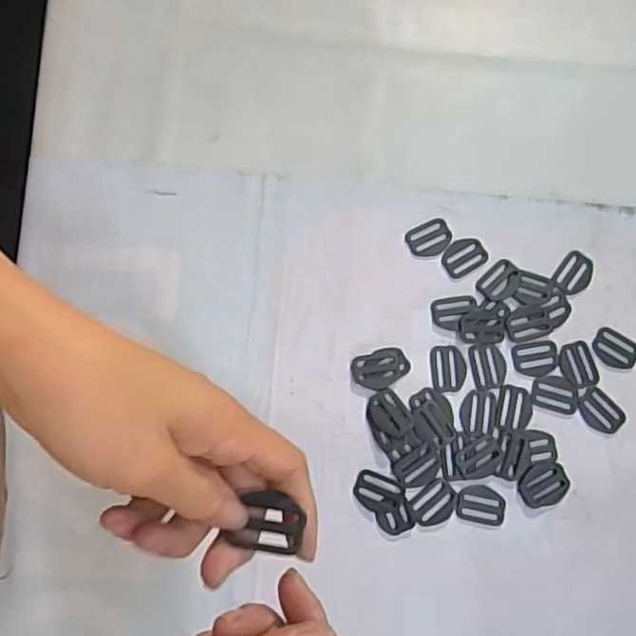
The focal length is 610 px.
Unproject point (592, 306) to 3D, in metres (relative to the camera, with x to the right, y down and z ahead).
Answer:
(0.196, -0.008, 0.432)

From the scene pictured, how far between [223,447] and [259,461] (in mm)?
20

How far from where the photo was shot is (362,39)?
18.01 inches

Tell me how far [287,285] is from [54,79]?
0.773ft

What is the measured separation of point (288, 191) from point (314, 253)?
5.0 cm

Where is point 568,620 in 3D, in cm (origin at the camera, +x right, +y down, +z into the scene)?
(16.2, 19.6, 39.3)

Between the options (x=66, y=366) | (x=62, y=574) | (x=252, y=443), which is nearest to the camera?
(x=66, y=366)

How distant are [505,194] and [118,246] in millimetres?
282

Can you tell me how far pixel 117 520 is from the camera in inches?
9.18

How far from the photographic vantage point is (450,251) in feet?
1.434

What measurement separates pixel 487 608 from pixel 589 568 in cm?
7.4

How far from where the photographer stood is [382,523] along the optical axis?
1.313 feet

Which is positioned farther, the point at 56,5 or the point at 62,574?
the point at 56,5

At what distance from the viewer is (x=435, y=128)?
0.452m

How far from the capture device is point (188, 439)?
0.221 metres

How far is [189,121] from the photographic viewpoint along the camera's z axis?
443mm

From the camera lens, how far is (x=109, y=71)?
1.497ft

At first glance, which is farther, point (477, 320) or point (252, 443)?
point (477, 320)

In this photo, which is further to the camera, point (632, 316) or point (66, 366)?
point (632, 316)

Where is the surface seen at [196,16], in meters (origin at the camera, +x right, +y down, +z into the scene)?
(-0.091, -0.226, 0.456)

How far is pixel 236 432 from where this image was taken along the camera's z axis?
22.9cm

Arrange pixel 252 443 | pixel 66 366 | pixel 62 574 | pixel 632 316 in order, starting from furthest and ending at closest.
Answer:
pixel 632 316, pixel 62 574, pixel 252 443, pixel 66 366

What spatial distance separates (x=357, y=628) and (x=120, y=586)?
6.02 inches
